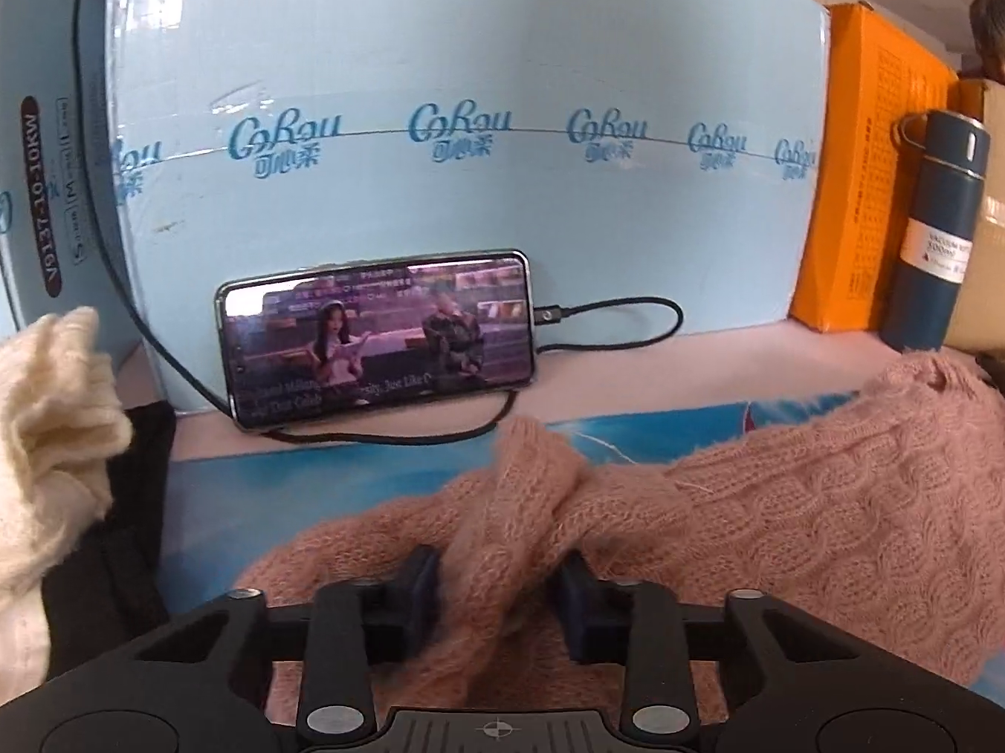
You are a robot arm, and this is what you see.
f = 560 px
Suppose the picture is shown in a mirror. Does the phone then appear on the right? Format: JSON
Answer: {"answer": "yes"}
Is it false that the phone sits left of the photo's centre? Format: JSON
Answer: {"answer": "no"}
